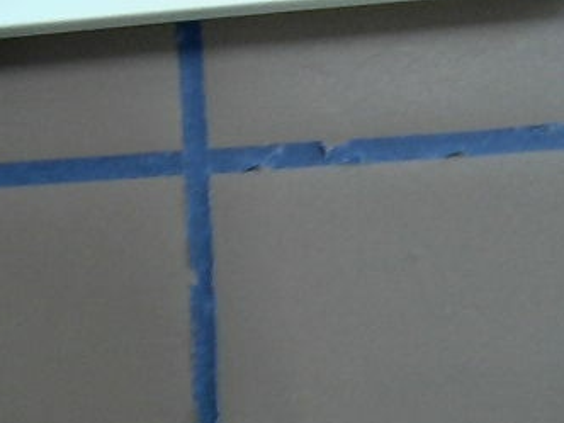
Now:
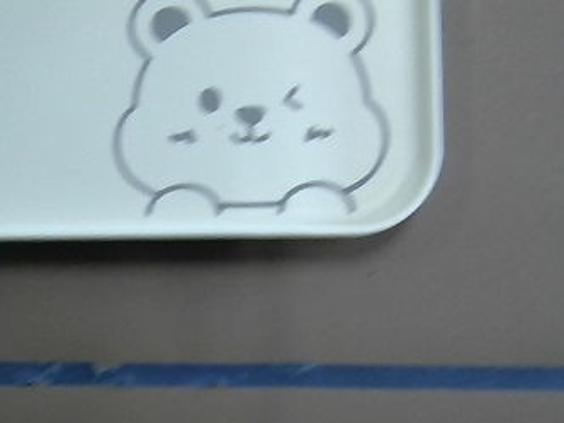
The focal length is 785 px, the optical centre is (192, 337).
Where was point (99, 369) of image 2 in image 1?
[326, 148]
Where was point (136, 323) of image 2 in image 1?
[363, 97]
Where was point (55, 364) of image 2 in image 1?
[278, 146]
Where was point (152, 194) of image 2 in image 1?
out of view
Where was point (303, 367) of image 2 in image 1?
[548, 129]
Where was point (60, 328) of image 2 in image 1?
[280, 109]
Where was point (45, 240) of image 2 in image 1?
[255, 20]
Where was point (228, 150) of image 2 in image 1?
out of view
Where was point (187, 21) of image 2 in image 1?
out of view
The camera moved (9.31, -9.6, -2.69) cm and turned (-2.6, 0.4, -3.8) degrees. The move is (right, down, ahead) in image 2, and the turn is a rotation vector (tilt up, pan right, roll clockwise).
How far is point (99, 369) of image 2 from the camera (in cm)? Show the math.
Same point in image 1: (326, 148)
Lens distortion: small
Corrected for the turn = (326, 148) rotated by (2.6, -0.4, 3.8) degrees = (335, 119)
Parallax in y = 119 − 369 = -250 px
Pixels from centre = 119 − 337 = -218 px
Depth = (focal length × move down − pixels from centre × move ahead) ÷ parallax = (785 × (-9.6) − (-218) × (-2.69)) ÷ (-250) = (-7536 − 586.42) ÷ (-250) = -8122.42 ÷ (-250) = 32.5 cm
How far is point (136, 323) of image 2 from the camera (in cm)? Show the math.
Same point in image 1: (363, 97)
Lens distortion: small
Corrected for the turn = (363, 97) rotated by (2.6, -0.4, 3.8) degrees = (377, 70)
Parallax in y = 70 − 323 = -253 px
Pixels from centre = 70 − 337 = -267 px
Depth = (focal length × move down − pixels from centre × move ahead) ÷ parallax = (785 × (-9.6) − (-267) × (-2.69)) ÷ (-253) = (-7536 − 718.23) ÷ (-253) = -8254.23 ÷ (-253) = 32.6 cm
